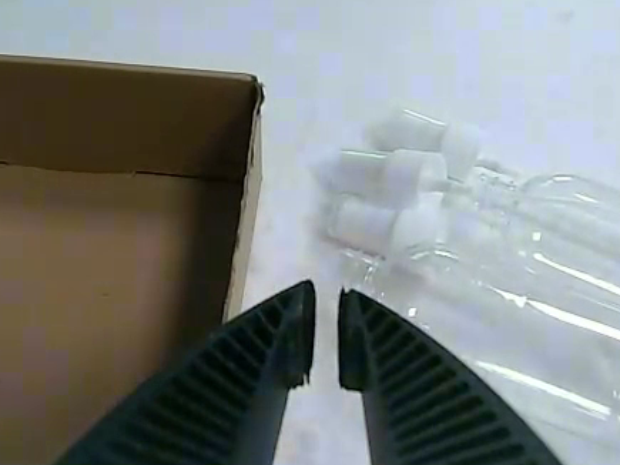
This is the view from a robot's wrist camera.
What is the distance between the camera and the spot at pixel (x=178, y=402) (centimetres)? I'd estimate 9.8 cm.
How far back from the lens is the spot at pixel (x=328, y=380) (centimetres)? 21.3 cm or so.
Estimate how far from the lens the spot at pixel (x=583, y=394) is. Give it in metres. Around 0.211 m.
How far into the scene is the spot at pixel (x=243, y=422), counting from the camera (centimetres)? Close to 9.6 cm.
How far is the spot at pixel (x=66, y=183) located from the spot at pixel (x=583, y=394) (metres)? Around 0.207 m, point to point.
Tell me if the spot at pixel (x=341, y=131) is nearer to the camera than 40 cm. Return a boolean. True
